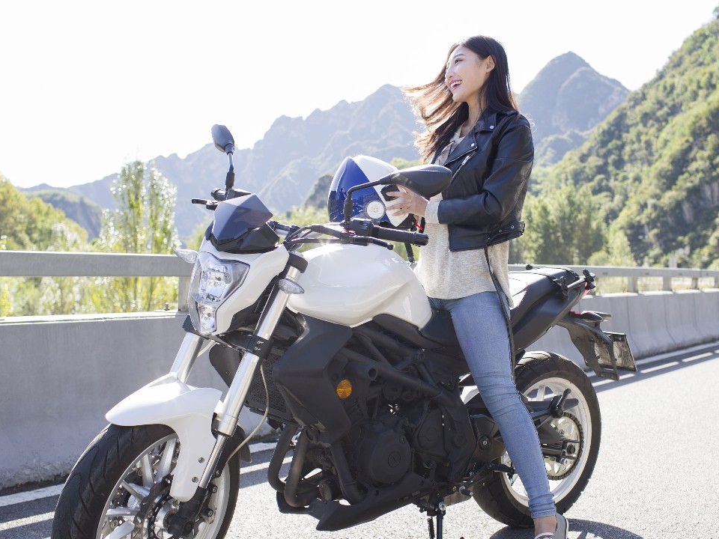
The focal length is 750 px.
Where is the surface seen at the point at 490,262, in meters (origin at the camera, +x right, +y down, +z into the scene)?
(0.56, -0.03, 3.17)

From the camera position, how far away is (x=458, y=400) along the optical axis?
3.08 m

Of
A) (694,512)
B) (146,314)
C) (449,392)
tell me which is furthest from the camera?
(146,314)

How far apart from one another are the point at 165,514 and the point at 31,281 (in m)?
19.5

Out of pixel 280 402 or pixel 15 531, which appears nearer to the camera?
pixel 280 402

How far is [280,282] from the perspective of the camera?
2.57m

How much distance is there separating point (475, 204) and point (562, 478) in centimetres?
167

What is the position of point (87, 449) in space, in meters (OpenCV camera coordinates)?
(-0.90, 0.59, 2.53)

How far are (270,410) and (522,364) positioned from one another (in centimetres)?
143

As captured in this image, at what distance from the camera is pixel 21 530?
11.4ft

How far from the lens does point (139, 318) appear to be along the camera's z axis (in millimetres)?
4803

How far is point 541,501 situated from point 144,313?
3074 millimetres

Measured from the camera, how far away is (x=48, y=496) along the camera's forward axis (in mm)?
3937

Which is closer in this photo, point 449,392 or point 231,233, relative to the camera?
point 231,233

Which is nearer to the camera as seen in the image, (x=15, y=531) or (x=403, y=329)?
(x=403, y=329)

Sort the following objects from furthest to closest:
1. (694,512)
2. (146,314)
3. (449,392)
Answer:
(146,314) > (694,512) > (449,392)

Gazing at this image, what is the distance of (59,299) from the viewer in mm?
14693

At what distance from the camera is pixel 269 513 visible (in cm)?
382

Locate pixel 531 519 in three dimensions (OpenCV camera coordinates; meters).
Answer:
(0.84, 1.23, 3.67)

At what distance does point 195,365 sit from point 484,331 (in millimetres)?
2620

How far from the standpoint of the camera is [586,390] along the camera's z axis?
12.7 feet

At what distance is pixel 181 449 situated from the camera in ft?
8.35

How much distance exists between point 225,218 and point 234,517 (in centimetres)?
184
